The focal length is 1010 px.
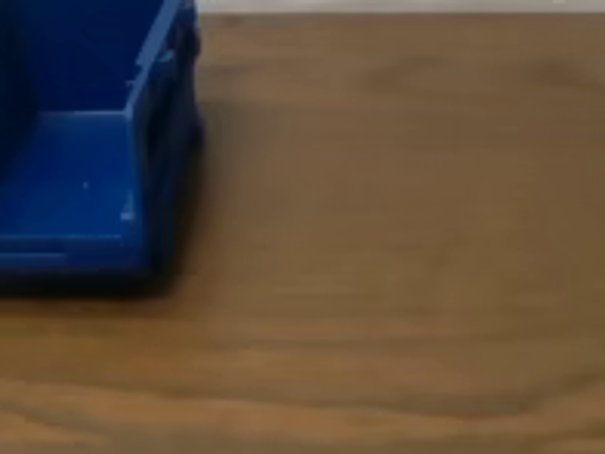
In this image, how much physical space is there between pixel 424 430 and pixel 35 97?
27.8 centimetres

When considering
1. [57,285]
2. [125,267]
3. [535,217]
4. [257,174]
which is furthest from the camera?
[257,174]

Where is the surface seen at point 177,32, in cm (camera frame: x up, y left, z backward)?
(8.1, 5.2, -41.7)

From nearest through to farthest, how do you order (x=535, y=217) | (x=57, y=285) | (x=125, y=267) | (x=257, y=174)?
(x=125, y=267), (x=57, y=285), (x=535, y=217), (x=257, y=174)

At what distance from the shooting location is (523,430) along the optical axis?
1.069 ft

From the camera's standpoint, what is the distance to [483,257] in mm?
402

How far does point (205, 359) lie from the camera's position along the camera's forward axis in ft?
1.178

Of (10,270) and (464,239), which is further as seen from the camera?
(464,239)

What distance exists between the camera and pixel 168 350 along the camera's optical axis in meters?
0.365

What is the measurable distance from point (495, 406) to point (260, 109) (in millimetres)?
225

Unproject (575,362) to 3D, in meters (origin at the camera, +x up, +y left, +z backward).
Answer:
(-0.046, -0.094, -0.350)

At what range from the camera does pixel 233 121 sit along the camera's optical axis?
0.500 meters

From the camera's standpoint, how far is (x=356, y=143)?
1.569 feet

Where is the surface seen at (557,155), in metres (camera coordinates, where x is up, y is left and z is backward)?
(0.033, -0.117, -0.461)

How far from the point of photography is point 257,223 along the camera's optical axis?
426 mm

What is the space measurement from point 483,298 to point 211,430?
0.116 m

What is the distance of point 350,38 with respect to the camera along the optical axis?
0.572 meters

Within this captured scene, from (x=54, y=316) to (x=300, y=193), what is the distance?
12.1 cm

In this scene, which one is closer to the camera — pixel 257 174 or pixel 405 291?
pixel 405 291

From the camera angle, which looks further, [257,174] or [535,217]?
[257,174]

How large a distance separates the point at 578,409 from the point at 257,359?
0.109 meters

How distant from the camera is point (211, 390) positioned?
34.8cm

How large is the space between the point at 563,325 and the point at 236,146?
184mm
